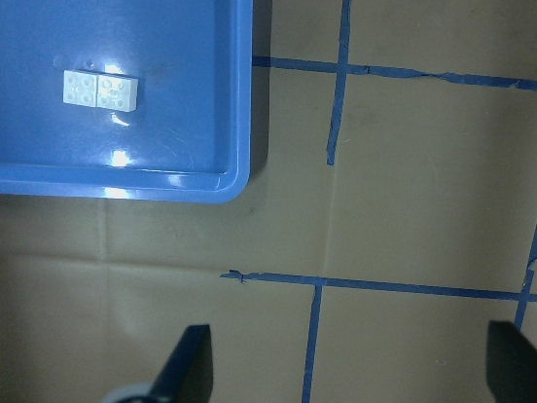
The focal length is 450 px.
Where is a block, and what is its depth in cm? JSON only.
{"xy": [79, 84], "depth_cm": 44.4}
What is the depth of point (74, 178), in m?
0.47
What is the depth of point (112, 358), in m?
0.55
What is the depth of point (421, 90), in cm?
46.4
